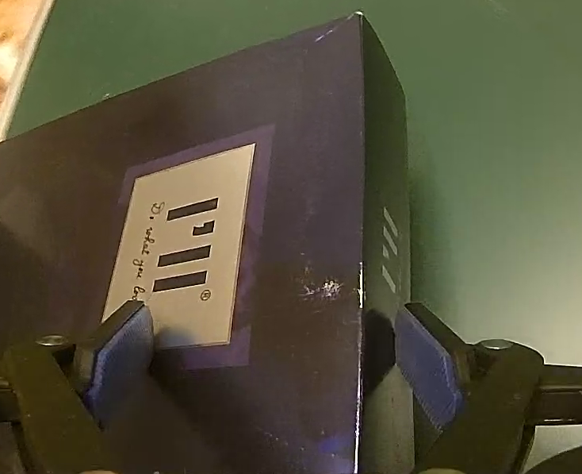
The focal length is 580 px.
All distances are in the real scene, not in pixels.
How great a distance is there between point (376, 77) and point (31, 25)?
531 millimetres

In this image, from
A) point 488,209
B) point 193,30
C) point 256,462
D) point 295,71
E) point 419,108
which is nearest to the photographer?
point 256,462

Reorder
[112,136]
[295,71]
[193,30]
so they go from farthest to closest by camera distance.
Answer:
[193,30] → [112,136] → [295,71]

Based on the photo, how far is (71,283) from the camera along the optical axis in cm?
17.8

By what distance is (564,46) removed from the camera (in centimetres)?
26.5

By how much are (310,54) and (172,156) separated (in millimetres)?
53

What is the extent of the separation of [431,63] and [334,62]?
14.7 cm

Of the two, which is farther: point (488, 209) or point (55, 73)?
point (55, 73)

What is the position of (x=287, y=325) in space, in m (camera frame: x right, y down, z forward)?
(-0.001, 0.021, 0.138)

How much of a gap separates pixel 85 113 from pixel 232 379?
0.430 feet

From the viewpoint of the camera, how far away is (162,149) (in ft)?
0.61

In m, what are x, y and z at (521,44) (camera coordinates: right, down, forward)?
(0.120, -0.096, 0.278)

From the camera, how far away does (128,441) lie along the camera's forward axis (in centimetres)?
14.0

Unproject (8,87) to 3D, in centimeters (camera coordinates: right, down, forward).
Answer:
(-28.2, -14.3, 52.9)

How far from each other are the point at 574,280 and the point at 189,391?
164mm

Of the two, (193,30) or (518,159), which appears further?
(193,30)

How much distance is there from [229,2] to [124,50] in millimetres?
95

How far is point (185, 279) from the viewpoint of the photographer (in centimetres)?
15.7

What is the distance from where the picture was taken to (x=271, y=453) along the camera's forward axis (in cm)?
12.4

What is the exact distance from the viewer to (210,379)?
0.14 meters

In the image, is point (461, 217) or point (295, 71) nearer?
point (295, 71)

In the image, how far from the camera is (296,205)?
0.15 metres

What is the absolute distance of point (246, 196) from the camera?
0.529ft
